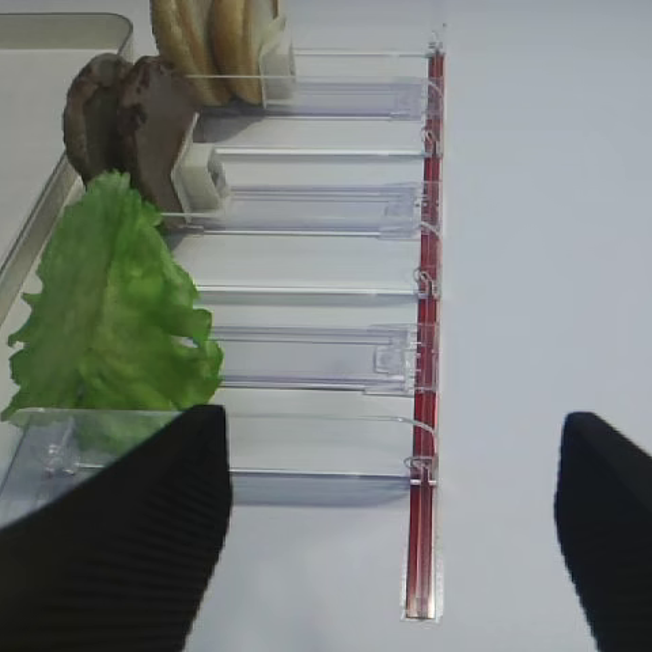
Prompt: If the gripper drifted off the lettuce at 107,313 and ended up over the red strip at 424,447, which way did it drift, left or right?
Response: right

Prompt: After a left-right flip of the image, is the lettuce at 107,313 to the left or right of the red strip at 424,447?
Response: right

